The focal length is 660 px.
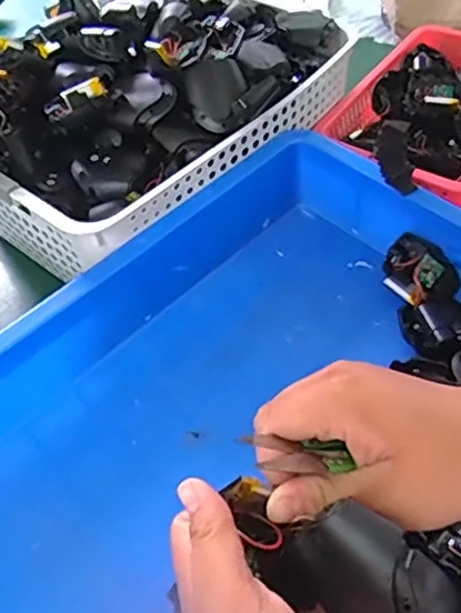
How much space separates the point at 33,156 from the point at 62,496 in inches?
10.51

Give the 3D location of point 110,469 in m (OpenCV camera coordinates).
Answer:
(-0.083, 0.111, 0.490)

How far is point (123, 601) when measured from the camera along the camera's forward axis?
444 millimetres

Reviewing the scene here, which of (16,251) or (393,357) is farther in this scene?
(16,251)

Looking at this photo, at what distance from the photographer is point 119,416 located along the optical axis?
1.657 feet

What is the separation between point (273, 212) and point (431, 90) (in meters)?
0.198

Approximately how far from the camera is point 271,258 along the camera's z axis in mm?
579

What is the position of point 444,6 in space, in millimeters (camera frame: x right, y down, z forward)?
(251, -350, 721)

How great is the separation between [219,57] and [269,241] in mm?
168

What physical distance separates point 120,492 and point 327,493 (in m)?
0.223

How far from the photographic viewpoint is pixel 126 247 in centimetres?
50.3

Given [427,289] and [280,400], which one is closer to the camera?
[280,400]

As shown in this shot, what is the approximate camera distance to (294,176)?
0.590 meters

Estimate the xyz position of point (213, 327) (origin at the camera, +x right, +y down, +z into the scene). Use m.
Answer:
(-0.012, 0.015, 0.539)

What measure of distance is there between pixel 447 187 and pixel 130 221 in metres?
0.263

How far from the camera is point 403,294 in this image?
523 millimetres

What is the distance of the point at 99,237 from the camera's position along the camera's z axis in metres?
0.483

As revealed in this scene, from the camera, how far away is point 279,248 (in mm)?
584

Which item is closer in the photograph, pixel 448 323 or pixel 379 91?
pixel 448 323

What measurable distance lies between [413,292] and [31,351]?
0.292m

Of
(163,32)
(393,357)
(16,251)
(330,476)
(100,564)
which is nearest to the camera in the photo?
(330,476)

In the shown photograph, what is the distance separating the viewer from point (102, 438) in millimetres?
498

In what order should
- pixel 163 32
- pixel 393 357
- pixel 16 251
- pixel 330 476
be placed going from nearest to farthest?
pixel 330 476 < pixel 393 357 < pixel 163 32 < pixel 16 251
